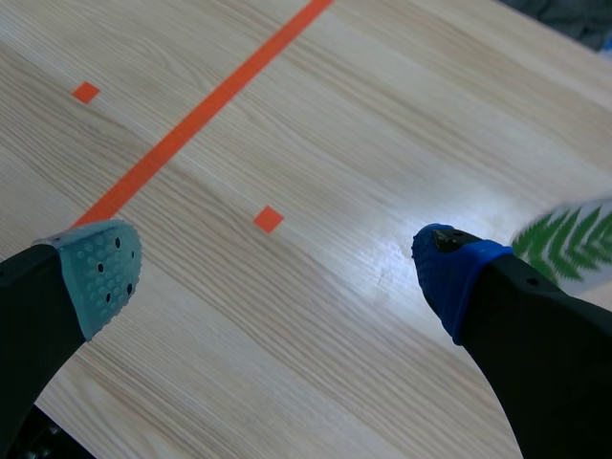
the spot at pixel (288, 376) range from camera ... 28.1 centimetres
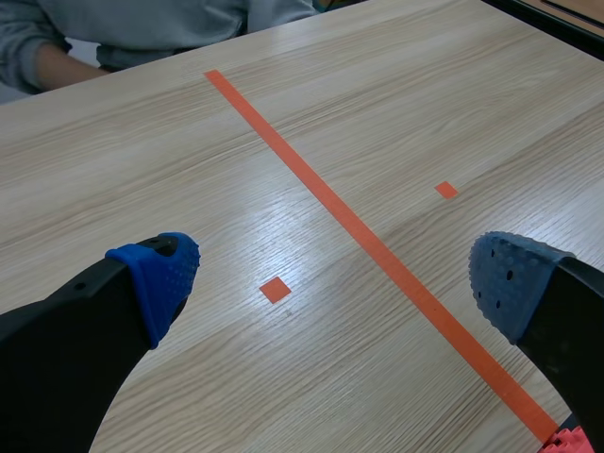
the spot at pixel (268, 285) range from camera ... 32.6 centimetres
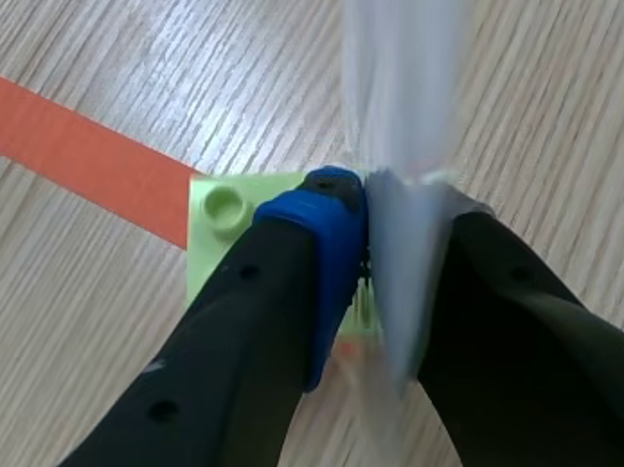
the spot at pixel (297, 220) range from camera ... 11.4 centimetres
